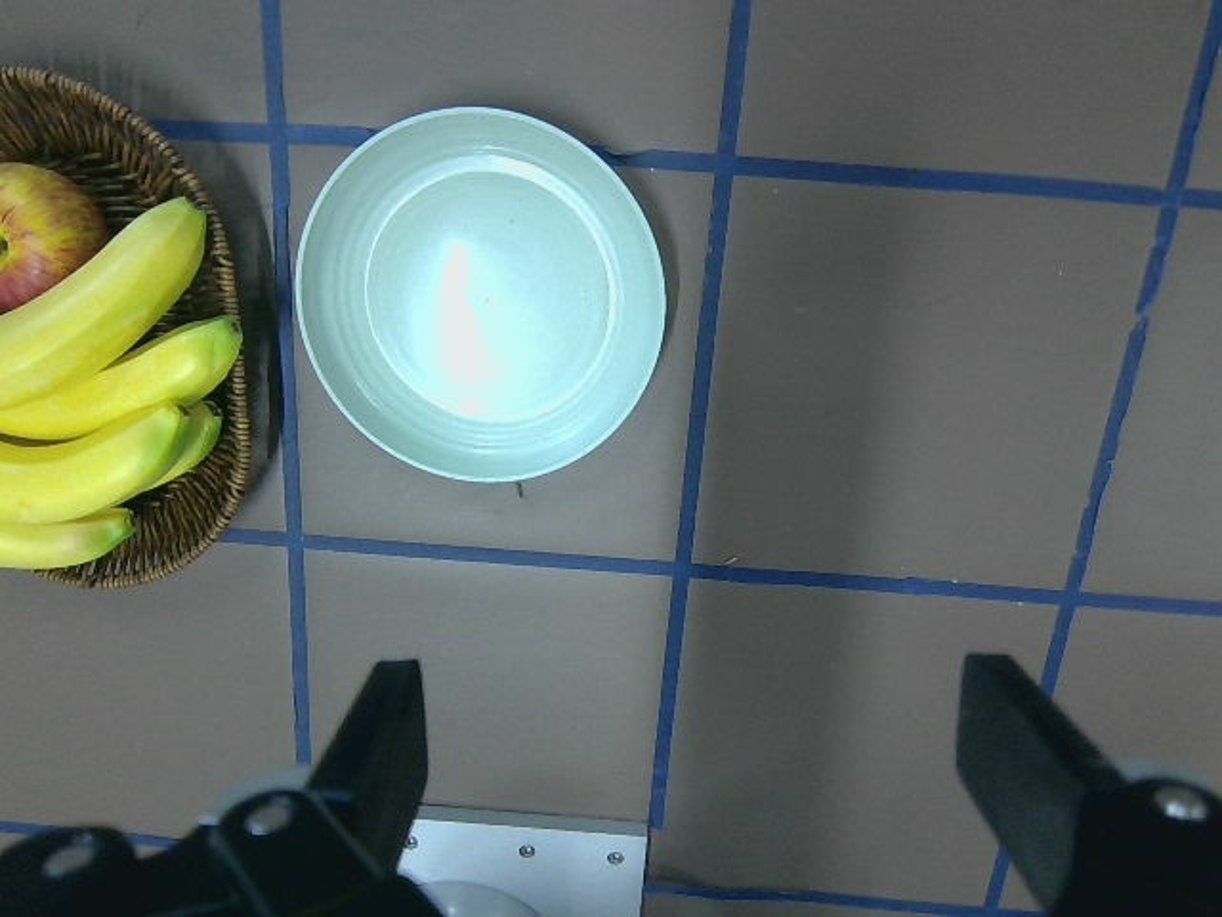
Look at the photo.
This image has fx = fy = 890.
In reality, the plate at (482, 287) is 19cm wide.
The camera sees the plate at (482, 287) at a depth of 49cm.
